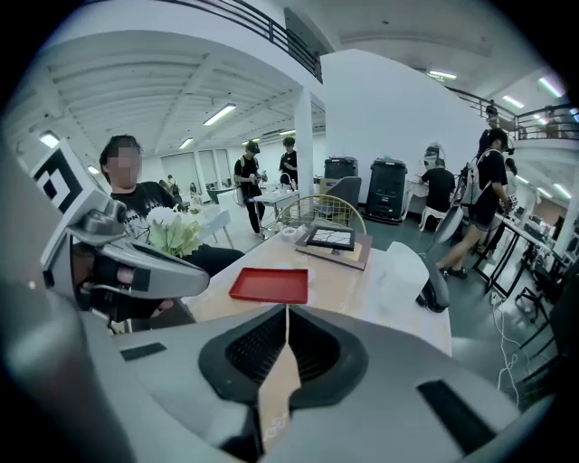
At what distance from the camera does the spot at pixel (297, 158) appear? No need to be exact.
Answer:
2.3 m
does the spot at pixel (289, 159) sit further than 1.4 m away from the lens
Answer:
Yes
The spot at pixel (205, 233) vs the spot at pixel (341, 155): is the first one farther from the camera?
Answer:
No
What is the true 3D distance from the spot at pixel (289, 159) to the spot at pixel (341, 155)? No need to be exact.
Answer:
1.1 m
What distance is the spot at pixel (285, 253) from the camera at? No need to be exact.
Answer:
0.5 m
